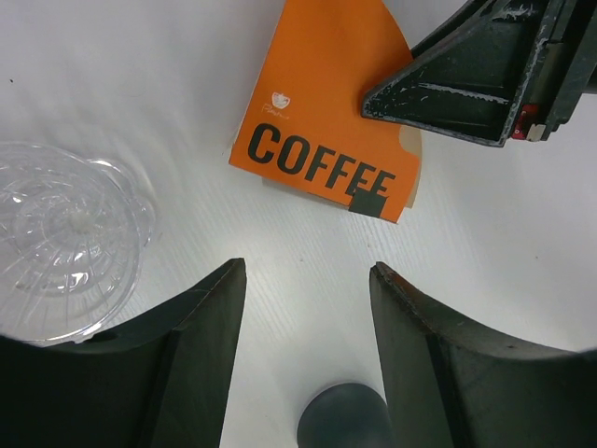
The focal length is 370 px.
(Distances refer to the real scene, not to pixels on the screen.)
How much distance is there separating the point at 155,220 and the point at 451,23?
232 millimetres

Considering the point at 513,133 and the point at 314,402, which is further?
the point at 314,402

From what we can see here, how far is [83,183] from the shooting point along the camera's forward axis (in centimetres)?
25.1

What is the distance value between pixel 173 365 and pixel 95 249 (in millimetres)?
225

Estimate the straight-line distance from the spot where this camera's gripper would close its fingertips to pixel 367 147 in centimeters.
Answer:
11.8

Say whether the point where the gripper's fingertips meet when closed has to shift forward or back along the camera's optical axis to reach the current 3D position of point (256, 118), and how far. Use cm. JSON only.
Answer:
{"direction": "forward", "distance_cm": 6.9}

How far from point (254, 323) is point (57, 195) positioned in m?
0.17

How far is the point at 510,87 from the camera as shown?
18.3cm

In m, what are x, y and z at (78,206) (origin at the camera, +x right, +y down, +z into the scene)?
(-0.157, -0.013, 0.253)

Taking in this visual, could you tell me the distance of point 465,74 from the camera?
18.8 cm

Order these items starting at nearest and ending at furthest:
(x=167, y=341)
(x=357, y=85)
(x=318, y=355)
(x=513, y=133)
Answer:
(x=167, y=341) → (x=513, y=133) → (x=357, y=85) → (x=318, y=355)

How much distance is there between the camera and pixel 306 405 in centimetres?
32.9

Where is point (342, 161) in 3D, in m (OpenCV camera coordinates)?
(0.026, -0.041, 0.237)

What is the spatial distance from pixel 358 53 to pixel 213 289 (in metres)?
0.17

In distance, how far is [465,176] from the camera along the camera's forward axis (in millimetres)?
332

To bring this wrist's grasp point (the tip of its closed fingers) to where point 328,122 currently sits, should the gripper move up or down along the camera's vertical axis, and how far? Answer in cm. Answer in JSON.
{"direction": "up", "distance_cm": 8.2}

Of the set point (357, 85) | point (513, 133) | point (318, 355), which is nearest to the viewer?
point (513, 133)

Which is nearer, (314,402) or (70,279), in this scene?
(70,279)

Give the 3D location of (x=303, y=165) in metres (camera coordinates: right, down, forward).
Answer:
(0.000, -0.038, 0.233)

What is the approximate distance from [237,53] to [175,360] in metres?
0.24

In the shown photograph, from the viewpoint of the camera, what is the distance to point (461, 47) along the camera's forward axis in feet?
0.59

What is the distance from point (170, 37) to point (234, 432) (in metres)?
0.32

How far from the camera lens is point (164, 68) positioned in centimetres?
25.4

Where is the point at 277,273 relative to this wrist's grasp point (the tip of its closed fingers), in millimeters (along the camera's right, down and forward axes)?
(-22, 21, 152)

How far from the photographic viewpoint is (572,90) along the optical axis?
16.8 cm

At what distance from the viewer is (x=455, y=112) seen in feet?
0.66

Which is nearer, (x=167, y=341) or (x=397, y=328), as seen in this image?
(x=167, y=341)
